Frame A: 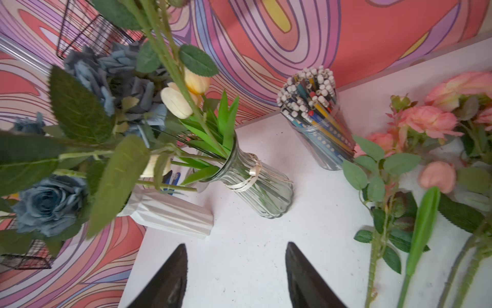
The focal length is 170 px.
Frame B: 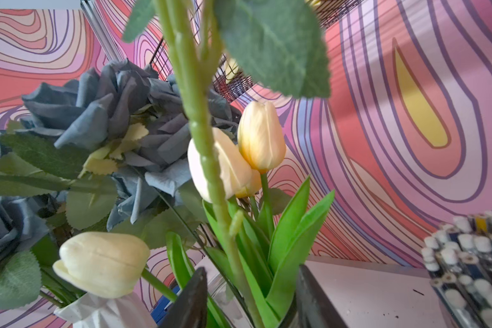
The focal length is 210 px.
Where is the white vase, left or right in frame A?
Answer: left
